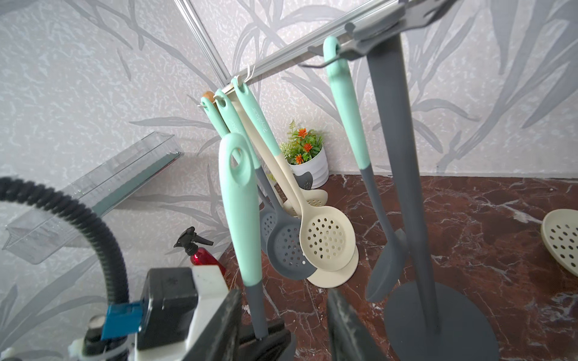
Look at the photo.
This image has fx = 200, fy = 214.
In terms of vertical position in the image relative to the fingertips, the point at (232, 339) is further down.
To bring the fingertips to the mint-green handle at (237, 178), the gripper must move 2.4 cm to the left, 4.1 cm up and 3.4 cm forward.
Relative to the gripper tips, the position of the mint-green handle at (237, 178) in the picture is higher.
